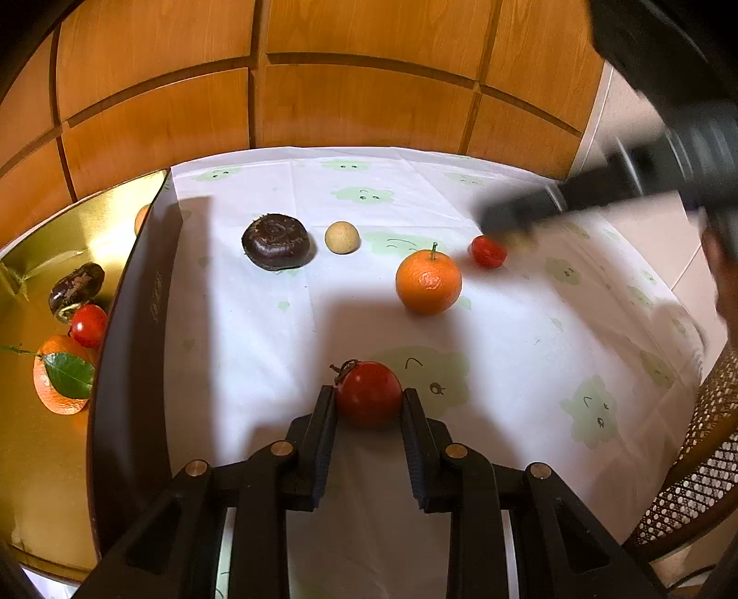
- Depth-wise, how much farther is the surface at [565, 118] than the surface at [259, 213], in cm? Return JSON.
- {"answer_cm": 19.3}
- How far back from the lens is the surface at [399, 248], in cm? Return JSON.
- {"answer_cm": 21.8}
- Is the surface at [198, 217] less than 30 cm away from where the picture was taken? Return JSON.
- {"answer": true}
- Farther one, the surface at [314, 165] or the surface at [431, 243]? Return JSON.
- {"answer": "surface at [314, 165]"}
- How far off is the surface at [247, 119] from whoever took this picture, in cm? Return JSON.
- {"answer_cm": 33.0}
